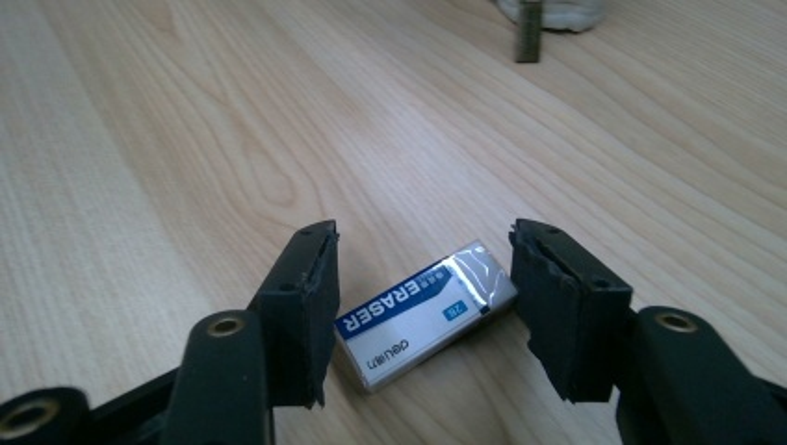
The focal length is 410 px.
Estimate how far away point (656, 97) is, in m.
0.149
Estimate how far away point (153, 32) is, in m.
0.167
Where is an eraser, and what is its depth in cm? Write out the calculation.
Position in the image: (425, 314)
Opposite edges: (349, 358), (502, 267)
Apparent size = sqrt((502 - 349)**2 + (358 - 267)**2) = 178 px
Physical size ~ 3.8 cm
Distance = focal length * physical size / apparent size = 410 * 3.8 / 178 = 8.8 cm
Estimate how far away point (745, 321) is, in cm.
10.6
